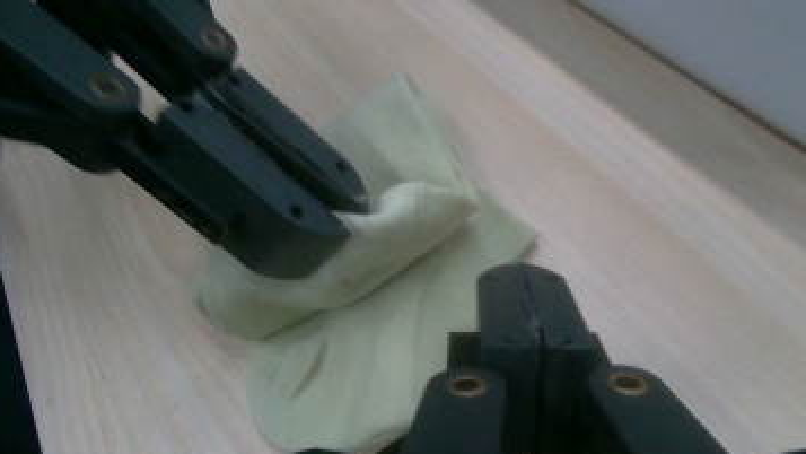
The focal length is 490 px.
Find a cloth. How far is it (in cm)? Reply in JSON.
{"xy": [351, 326], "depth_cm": 14.9}
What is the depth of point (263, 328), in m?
0.15
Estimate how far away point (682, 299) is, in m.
0.14
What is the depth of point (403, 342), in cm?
14.3
